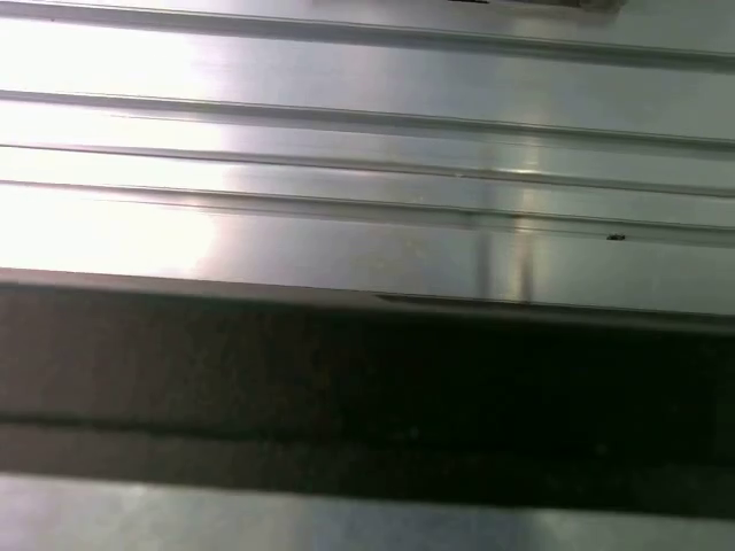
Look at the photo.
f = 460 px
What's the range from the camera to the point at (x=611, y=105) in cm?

20.6cm

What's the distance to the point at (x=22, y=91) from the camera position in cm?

20.3cm

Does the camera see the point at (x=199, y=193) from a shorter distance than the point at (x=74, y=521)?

nope

